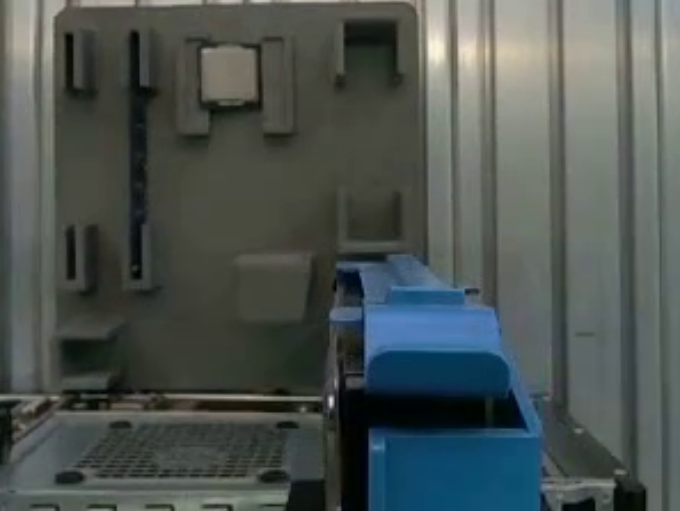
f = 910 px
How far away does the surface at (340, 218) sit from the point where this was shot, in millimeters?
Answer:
493
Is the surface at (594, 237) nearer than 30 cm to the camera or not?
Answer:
No.
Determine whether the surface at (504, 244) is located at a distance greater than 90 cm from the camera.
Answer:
No.
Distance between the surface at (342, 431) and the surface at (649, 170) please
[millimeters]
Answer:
446
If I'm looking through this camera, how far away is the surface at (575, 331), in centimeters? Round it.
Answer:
53
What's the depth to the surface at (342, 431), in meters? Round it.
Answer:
0.12
